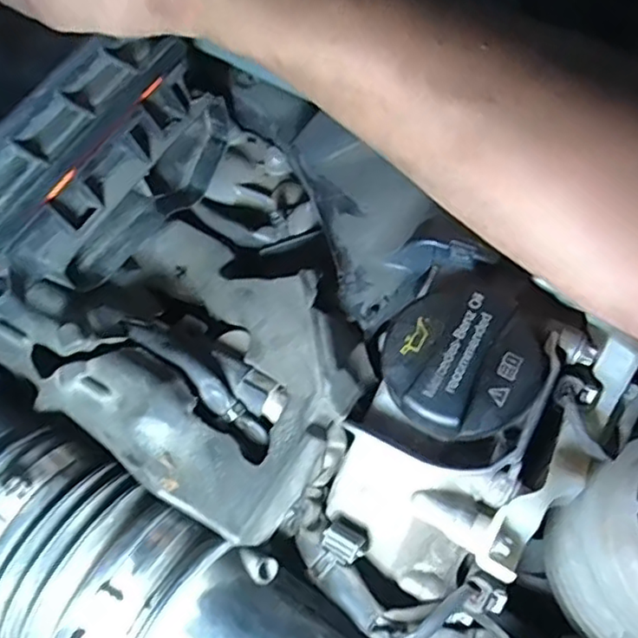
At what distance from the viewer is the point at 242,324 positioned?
0.286 meters

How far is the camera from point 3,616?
0.210 metres

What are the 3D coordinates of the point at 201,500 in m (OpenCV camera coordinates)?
(-0.046, 0.070, 0.235)

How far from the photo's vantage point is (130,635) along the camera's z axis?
0.202 m

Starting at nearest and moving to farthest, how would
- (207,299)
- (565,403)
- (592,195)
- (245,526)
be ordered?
(592,195)
(245,526)
(565,403)
(207,299)

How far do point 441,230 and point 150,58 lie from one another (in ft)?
0.507

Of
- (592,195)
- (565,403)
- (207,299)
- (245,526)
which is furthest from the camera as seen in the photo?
(207,299)

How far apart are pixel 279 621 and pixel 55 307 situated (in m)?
0.168

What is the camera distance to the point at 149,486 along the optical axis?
0.236 meters

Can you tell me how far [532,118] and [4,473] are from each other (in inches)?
8.98

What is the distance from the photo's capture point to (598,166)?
0.649 ft

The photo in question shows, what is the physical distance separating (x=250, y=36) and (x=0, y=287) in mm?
142

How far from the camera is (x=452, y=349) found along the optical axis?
233 millimetres

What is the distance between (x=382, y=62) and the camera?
0.218 m

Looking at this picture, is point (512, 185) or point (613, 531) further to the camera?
point (613, 531)

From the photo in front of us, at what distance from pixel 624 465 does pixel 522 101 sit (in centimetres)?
16.9

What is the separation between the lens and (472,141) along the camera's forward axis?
0.704 feet

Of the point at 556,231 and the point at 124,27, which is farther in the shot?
the point at 124,27

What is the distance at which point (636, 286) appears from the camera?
0.208 metres

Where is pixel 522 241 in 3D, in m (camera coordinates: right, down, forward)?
(0.076, -0.029, 0.227)

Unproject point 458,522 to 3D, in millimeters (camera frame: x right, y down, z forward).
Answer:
(55, 81, 241)

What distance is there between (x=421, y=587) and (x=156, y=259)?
204mm
